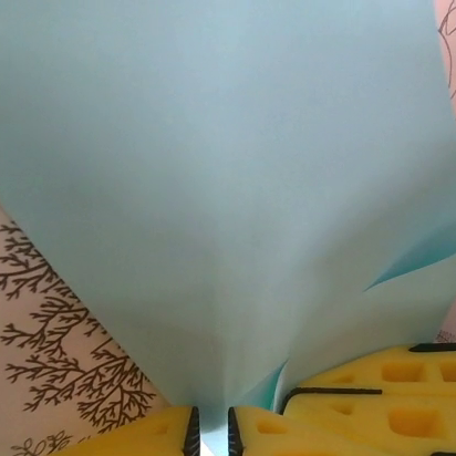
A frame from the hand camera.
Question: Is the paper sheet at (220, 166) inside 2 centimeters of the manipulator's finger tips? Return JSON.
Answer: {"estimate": false}

